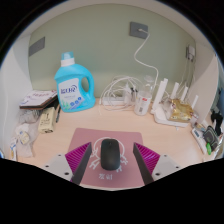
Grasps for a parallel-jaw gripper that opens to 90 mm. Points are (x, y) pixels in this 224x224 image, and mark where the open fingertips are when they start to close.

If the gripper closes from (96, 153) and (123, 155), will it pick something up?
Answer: Yes

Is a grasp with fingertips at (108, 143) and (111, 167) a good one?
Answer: No

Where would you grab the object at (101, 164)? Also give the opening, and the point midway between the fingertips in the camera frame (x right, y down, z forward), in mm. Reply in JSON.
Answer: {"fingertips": [[97, 154], [122, 154]], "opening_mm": 78, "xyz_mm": [-6, 132, 249]}

